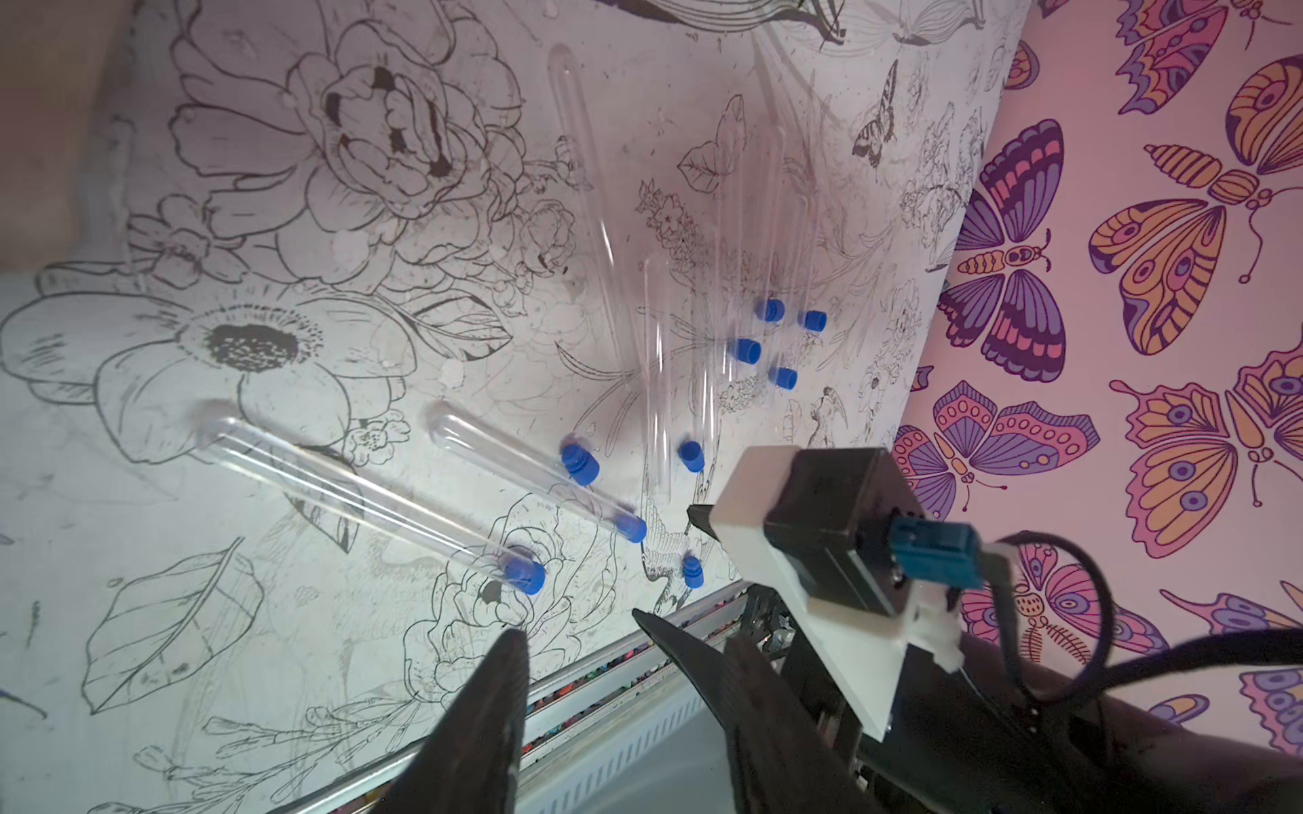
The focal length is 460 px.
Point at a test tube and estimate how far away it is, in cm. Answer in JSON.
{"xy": [246, 448], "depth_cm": 15.3}
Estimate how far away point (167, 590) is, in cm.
14.9
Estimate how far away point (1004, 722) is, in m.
0.151
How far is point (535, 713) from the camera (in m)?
0.291
